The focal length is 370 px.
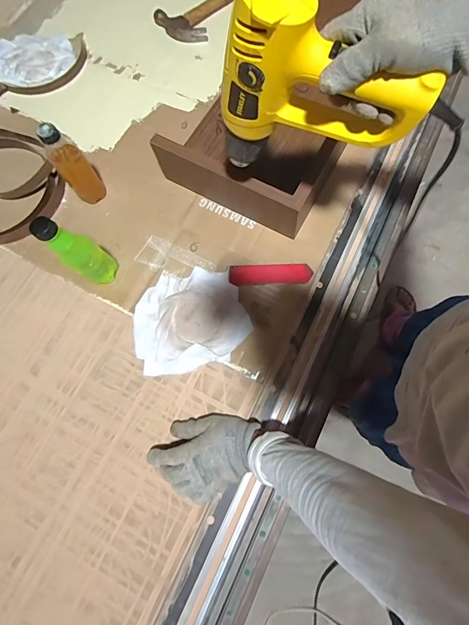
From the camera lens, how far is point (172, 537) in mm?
597

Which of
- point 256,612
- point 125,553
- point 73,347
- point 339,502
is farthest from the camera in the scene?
point 256,612

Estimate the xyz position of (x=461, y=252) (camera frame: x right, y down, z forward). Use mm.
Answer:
(866, -235, 1299)

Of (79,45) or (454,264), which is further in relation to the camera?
(454,264)

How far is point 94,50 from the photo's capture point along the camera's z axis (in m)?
0.811

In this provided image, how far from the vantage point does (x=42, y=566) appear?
0.602 m

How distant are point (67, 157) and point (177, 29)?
0.459 meters

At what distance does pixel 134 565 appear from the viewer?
23.15 inches

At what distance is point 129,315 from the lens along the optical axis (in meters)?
0.671

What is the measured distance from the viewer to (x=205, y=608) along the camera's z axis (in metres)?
0.602

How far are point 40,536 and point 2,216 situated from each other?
54.3 cm

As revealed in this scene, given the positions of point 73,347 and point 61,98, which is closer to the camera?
point 73,347

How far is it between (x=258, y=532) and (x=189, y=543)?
0.137m

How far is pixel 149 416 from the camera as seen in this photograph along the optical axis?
63.2 centimetres

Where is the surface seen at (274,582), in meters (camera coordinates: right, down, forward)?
(0.130, 0.784, 1.181)

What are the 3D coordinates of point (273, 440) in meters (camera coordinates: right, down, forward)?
(0.058, 0.172, 0.532)

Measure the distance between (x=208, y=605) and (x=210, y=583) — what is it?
0.121 ft

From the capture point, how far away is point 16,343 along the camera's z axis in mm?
676

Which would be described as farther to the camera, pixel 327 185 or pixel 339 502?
pixel 327 185

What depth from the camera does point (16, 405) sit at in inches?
25.75

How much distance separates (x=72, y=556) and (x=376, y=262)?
714 mm

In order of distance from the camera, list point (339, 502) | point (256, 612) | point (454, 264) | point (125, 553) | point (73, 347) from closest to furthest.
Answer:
point (339, 502)
point (125, 553)
point (73, 347)
point (256, 612)
point (454, 264)

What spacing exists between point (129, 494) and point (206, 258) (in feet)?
1.298
